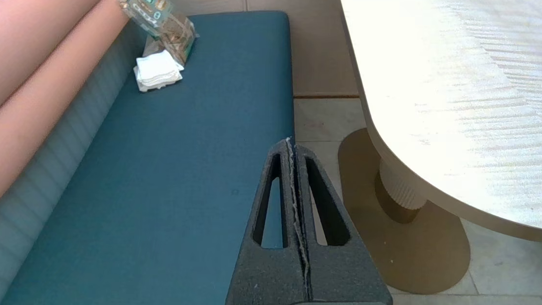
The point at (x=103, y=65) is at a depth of ninety-four centimetres.
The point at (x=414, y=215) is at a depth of one hundred ten centimetres.
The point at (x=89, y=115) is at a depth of eighty-seven centimetres.
